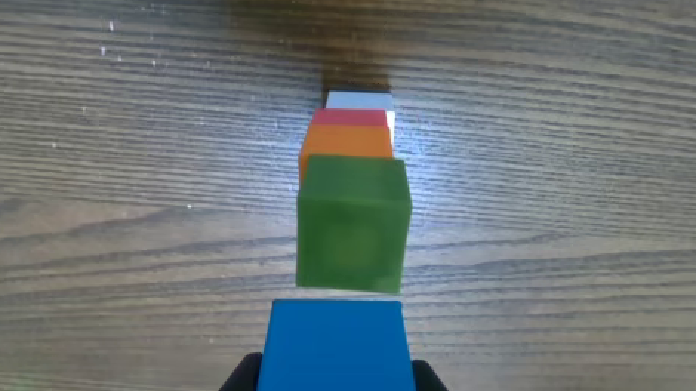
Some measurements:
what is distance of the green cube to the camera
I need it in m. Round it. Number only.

0.11

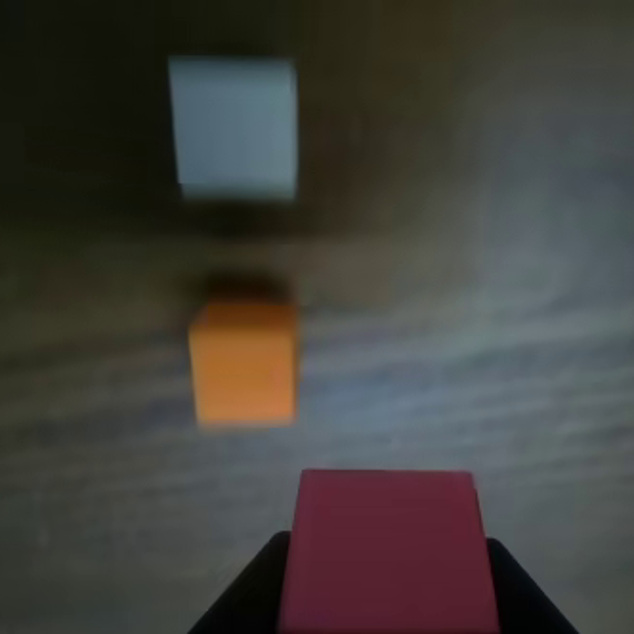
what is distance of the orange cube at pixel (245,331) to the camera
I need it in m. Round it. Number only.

0.16

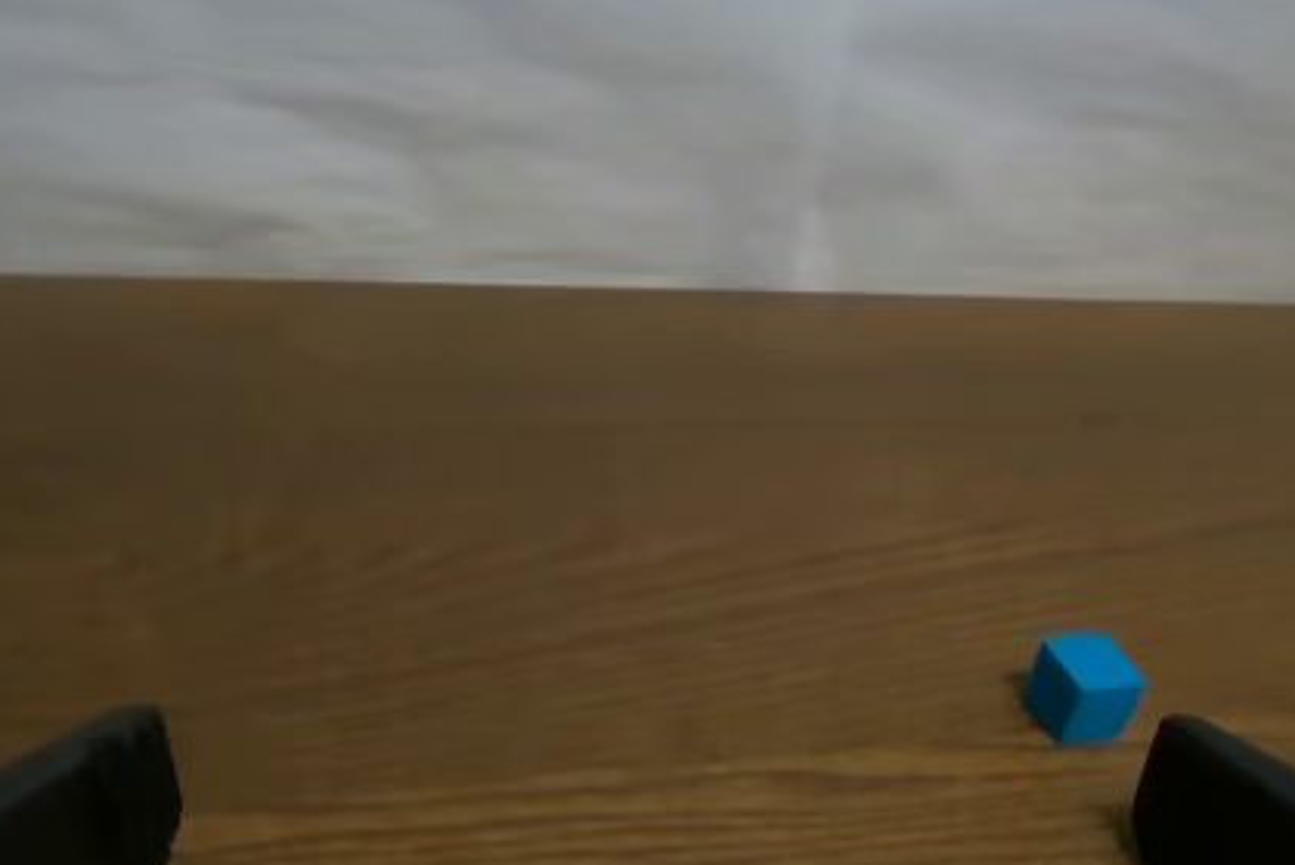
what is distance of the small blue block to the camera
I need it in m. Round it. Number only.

0.34

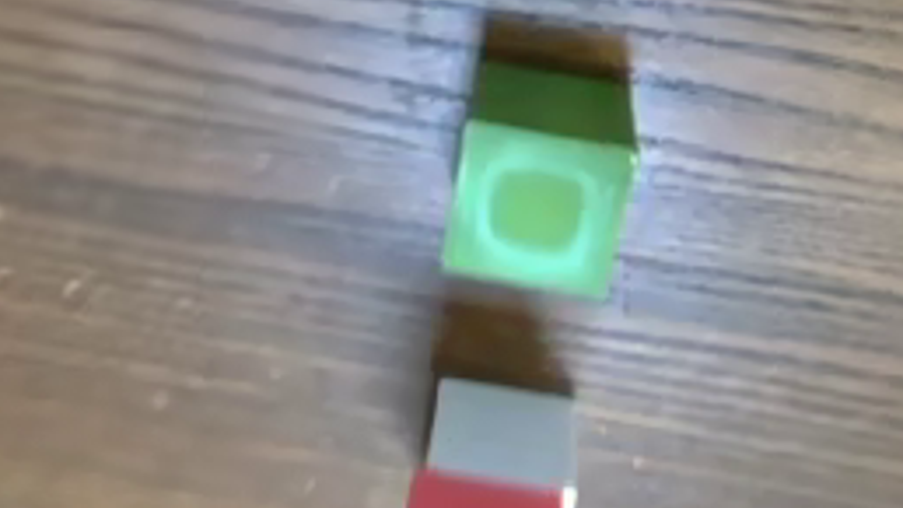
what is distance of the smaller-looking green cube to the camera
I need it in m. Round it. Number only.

0.17

